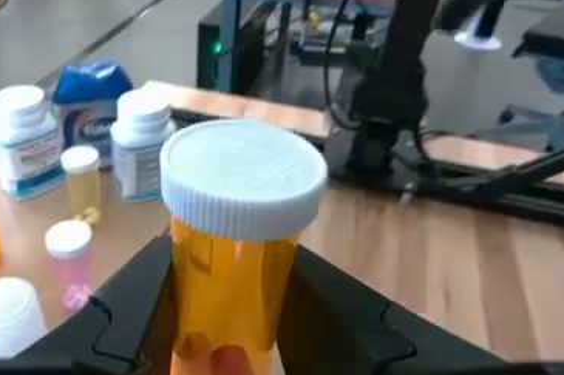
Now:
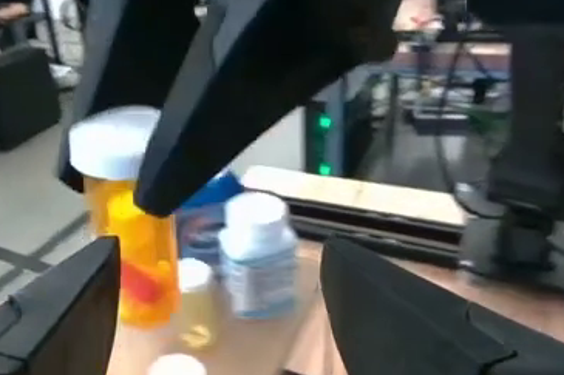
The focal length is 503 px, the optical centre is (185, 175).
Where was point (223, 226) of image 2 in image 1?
[114, 120]
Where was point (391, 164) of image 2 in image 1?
[279, 92]
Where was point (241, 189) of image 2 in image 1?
[132, 88]
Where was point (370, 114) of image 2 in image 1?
[261, 44]
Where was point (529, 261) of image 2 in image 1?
[374, 167]
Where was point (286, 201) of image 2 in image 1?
[176, 113]
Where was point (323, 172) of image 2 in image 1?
[214, 91]
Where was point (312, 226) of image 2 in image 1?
hidden
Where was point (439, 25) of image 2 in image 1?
out of view
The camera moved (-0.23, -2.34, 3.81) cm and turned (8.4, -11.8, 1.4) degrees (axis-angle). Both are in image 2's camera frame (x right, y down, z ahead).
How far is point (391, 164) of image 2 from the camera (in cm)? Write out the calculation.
Same point in image 1: (279, 92)
Lens distortion: small
With the camera's turn undone = (279, 92) rotated by (-8.4, 11.8, -1.4) degrees = (389, 160)
Shift in y = 160 - 164 = -4 px, too small to triangulate
Depth ~ 243.8 cm
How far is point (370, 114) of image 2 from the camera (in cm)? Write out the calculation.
Same point in image 1: (261, 44)
Lens distortion: small
With the camera's turn undone = (261, 44) rotated by (-8.4, 11.8, -1.4) degrees = (366, 113)
Shift in x = 366 - 370 = -4 px, too small to triangulate
Depth ~ 219.1 cm
